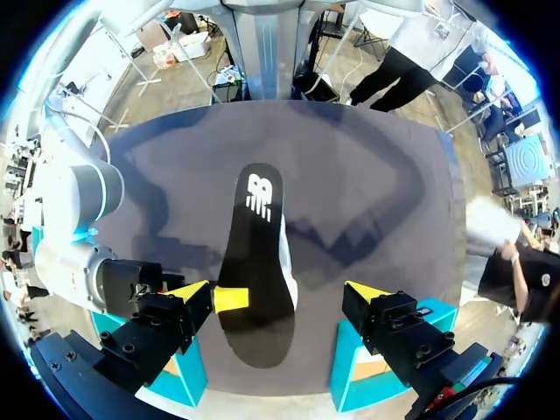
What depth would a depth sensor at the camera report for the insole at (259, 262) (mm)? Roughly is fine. 196 millimeters
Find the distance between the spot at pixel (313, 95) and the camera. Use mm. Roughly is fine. 997 millimeters
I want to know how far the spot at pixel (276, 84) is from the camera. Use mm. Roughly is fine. 722 millimeters
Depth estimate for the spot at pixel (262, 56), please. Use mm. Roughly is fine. 534 millimeters
